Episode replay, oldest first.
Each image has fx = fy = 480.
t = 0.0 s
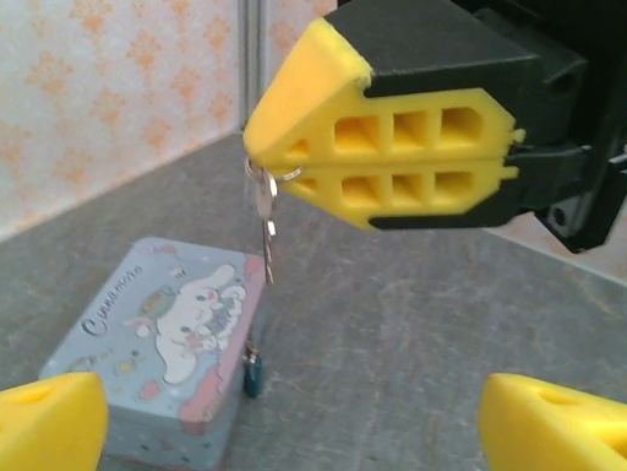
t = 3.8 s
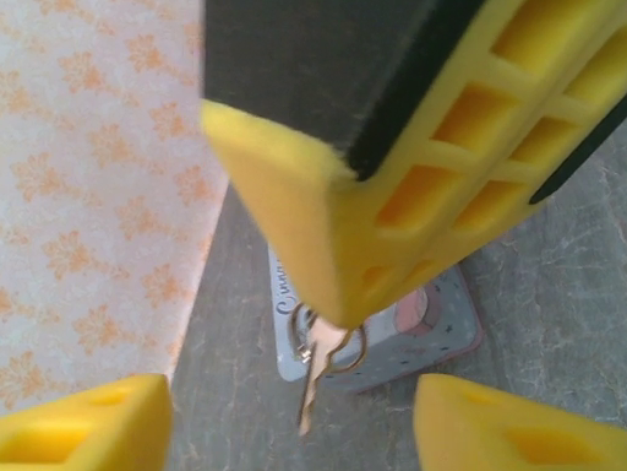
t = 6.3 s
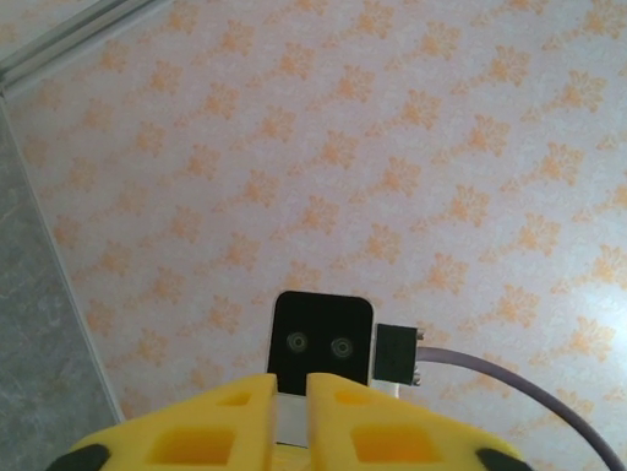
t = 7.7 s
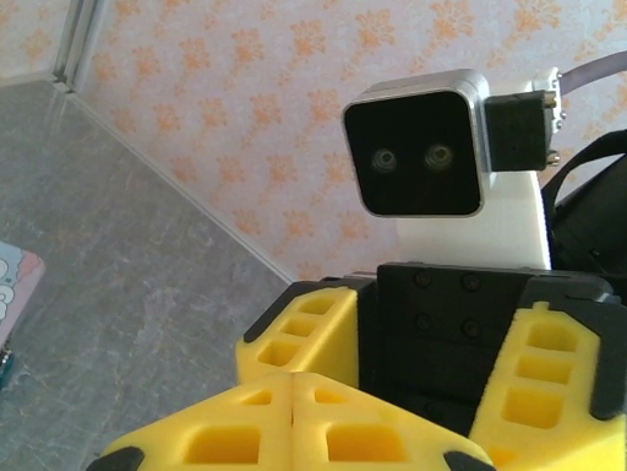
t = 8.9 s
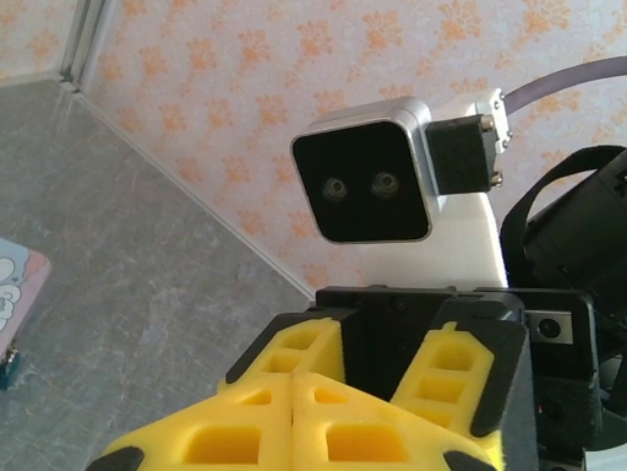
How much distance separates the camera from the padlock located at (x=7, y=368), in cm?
Around 40.3 cm

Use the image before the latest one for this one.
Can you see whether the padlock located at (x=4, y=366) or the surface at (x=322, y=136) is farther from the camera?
The surface at (x=322, y=136)

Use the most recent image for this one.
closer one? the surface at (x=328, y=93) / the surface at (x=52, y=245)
The surface at (x=52, y=245)

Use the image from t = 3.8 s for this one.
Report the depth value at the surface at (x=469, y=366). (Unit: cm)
Around 33.5 cm

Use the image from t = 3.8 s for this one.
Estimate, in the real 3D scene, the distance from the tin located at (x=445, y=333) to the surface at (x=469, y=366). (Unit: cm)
Around 4.4 cm

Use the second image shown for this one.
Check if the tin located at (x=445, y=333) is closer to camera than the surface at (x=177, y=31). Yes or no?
Yes

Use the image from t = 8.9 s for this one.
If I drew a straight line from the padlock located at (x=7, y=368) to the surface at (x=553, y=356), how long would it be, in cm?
Around 42.8 cm

